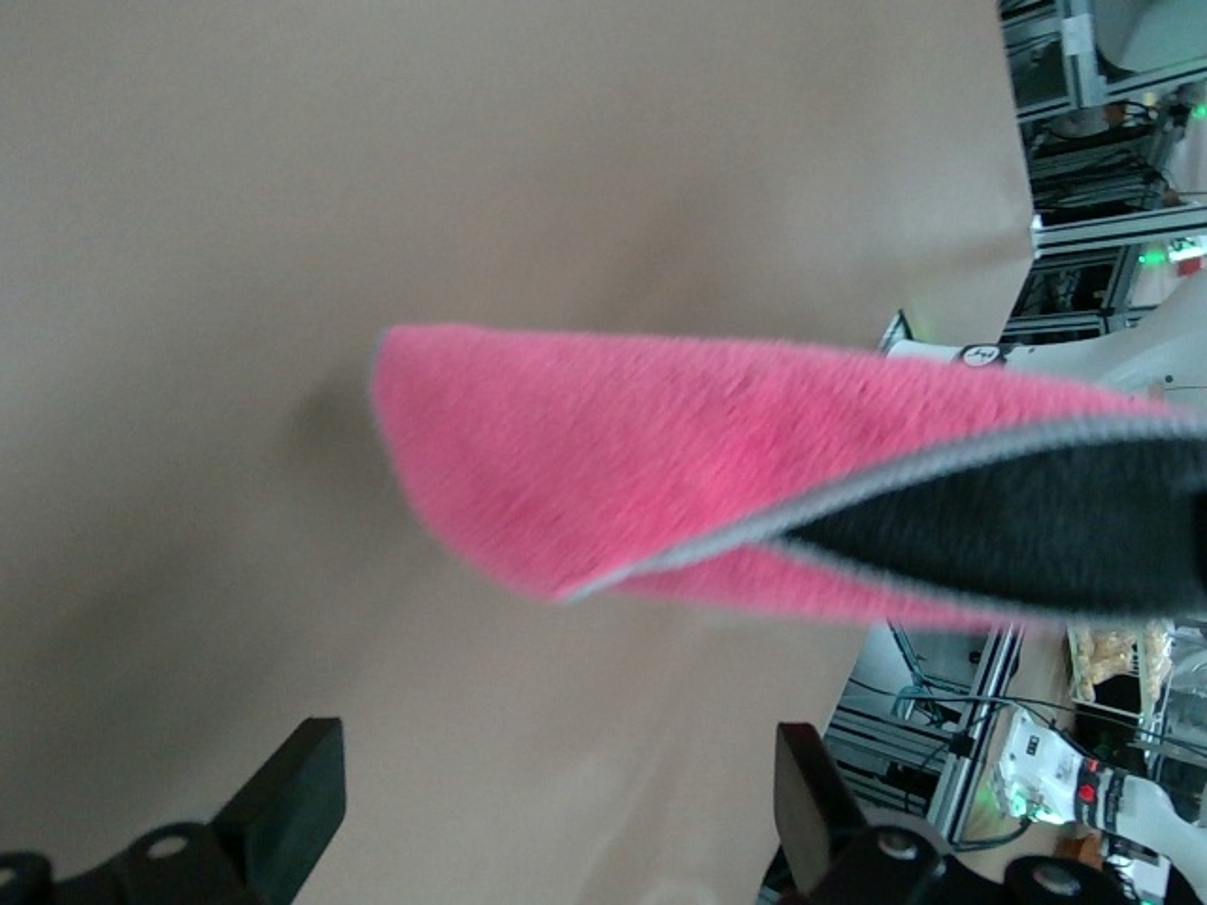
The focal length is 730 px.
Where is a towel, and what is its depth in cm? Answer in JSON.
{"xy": [757, 474], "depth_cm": 22.7}
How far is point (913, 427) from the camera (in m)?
0.22
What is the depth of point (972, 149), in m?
1.13
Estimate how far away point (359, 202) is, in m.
0.43
